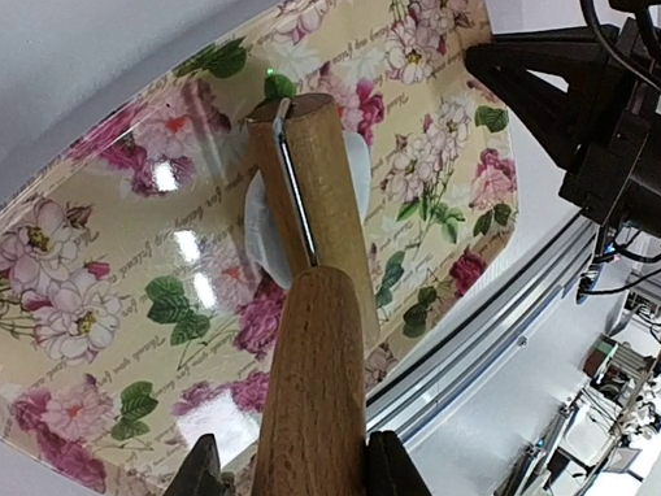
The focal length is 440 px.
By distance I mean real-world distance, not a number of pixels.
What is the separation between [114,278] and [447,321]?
9.69 inches

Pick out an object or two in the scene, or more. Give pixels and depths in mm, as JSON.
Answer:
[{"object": "flattened dough", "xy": [262, 222], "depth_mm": 162}, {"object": "tray", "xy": [78, 316], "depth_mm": 145}, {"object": "pin", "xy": [296, 196], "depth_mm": 141}]

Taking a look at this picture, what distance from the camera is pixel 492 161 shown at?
271 millimetres

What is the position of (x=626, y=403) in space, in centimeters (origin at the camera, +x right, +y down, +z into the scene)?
(186.0, 97.8, 224.2)

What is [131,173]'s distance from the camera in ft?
0.46

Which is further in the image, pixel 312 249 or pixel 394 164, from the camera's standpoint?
pixel 394 164

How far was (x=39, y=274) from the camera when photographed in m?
0.13

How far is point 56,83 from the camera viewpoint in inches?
4.49

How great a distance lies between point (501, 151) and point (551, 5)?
0.407ft

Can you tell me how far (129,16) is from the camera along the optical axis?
0.392 feet

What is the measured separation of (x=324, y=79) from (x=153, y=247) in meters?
0.10

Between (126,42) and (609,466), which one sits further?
(609,466)

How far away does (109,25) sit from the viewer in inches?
4.60

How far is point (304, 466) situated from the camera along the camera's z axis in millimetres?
79

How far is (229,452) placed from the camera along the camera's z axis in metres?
0.23

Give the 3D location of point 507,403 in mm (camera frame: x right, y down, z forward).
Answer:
(217, 190, 492)

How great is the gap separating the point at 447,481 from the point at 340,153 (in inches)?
19.27

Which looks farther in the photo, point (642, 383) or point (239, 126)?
point (642, 383)
